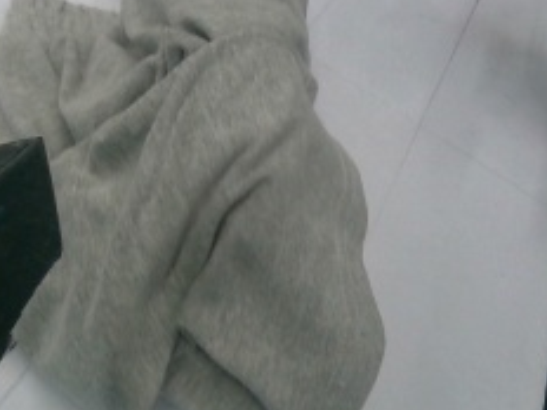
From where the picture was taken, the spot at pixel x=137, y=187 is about 16.1 centimetres away.
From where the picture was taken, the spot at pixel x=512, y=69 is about 37.4 centimetres away.
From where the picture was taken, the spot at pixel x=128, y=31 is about 20.5 centimetres away.
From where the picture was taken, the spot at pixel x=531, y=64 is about 38.5 centimetres away.
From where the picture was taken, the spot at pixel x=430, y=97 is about 32.9 centimetres away.
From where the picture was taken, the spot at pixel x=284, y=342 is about 17.2 centimetres away.
